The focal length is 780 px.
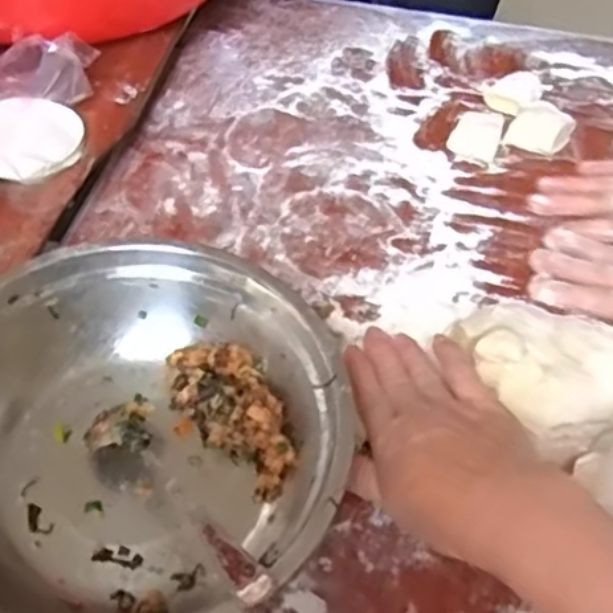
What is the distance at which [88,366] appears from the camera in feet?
1.615

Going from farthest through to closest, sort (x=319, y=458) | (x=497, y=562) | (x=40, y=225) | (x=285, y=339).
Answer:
(x=40, y=225), (x=285, y=339), (x=319, y=458), (x=497, y=562)

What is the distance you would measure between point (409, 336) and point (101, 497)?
0.211m

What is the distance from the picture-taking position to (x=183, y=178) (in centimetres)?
61.6

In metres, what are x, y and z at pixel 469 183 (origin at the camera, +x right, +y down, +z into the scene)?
(0.130, -0.100, 0.629)

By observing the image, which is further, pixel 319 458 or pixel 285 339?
pixel 285 339

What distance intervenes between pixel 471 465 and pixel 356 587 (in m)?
0.096

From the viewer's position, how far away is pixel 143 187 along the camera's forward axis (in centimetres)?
60.5

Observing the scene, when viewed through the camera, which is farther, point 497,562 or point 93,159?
point 93,159

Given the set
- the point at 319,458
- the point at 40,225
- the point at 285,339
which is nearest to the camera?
the point at 319,458

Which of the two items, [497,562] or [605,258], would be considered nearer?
[497,562]

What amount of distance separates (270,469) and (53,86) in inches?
13.16

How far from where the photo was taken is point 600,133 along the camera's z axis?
0.675 meters

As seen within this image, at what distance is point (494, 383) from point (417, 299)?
10.1cm

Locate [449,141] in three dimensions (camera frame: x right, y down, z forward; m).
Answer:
(0.118, -0.138, 0.646)

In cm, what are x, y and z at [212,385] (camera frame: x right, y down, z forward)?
(-5.7, 4.7, 47.2)

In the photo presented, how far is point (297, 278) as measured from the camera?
0.554 m

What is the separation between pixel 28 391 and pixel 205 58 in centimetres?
38.9

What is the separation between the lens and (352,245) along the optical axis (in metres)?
0.579

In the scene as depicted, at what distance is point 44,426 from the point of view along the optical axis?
470mm

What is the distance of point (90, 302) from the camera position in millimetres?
488

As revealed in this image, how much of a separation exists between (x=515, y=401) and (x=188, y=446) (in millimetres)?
194

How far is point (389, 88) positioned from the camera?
0.703m
